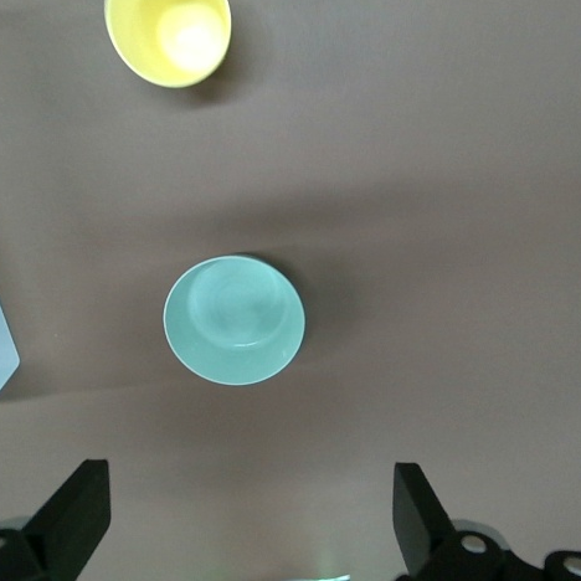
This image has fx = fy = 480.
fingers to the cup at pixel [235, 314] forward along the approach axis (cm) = 29.6
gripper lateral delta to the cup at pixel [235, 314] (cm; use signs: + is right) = -3.7
